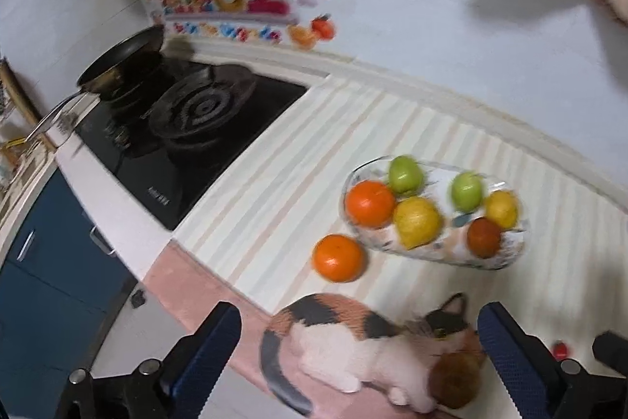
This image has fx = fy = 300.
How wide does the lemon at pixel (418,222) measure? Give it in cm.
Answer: roughly 5.7 cm
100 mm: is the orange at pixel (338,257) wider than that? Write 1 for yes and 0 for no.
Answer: 0
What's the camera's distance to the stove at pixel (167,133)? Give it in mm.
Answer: 468 mm, roughly.
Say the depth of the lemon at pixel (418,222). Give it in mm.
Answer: Depth: 350 mm.
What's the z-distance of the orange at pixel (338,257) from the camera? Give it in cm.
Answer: I'd estimate 34.2 cm.
